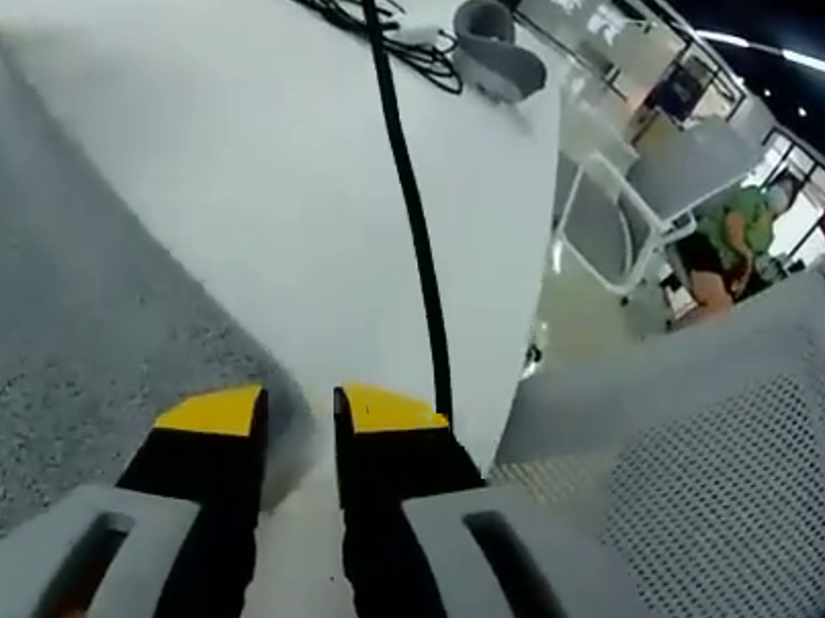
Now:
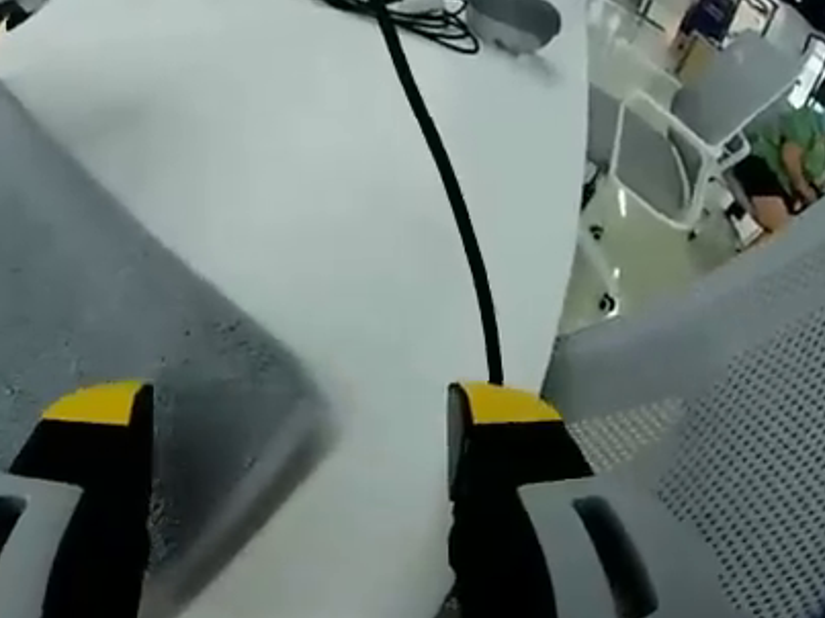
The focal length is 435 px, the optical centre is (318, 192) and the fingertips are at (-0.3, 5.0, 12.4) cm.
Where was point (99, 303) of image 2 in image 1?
[78, 288]
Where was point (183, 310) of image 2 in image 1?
[168, 308]
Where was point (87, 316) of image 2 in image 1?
[64, 300]
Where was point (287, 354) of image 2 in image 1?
[275, 369]
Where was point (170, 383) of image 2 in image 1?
[154, 388]
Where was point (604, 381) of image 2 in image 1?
[559, 426]
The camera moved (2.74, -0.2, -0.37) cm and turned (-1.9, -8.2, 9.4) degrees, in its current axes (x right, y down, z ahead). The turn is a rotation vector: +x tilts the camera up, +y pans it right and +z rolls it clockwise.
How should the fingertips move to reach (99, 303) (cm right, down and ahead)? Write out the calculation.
Same point in image 1: (78, 288)
Lens distortion: significant, but it mostly cancels in the depth
Without the rotation = (78, 288) rotated by (1.9, 8.2, -9.4) degrees = (171, 298)
Parallax in x = 171 - 99 = 72 px
Pixels from centre = 171 - 318 = -147 px
Depth = (focal length × move right - pixels from centre × move ahead) / parallax = (435 × 2.74 - (-147) × (-0.37)) / 72 = (1191.9 - 54.39) / 72 = 1137.51 / 72 = 15.8 cm
Right of the camera ≈ -9.0 cm
Down from the camera ≈ 4.6 cm
From the fingertips = (right, down, depth) - fingertips = (-9.0, 4.6, 15.8) - (-0.3, 5.0, 12.4) = (-8.7, -0.4, 3.4) cm
Is that point where the fingertips would close? no
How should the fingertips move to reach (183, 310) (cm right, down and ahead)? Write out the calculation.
Same point in image 1: (168, 308)
Lens distortion: small
Without the rotation = (168, 308) rotated by (1.9, 8.2, -9.4) degrees = (254, 306)
Parallax in x = 254 - 183 = 71 px
Pixels from centre = 254 - 318 = -64 px
Depth = (focal length × move right - pixels from centre × move ahead) / parallax = (435 × 2.74 - (-64) × (-0.37)) / 71 = (1191.9 - 23.68) / 71 = 1168.22 / 71 = 16.5 cm
Right of the camera ≈ -5.4 cm
Down from the camera ≈ 4.7 cm
From the fingertips = (right, down, depth) - fingertips = (-5.4, 4.7, 16.5) - (-0.3, 5.0, 12.4) = (-5.1, -0.3, 4.1) cm
Is that point where the fingertips would close? no
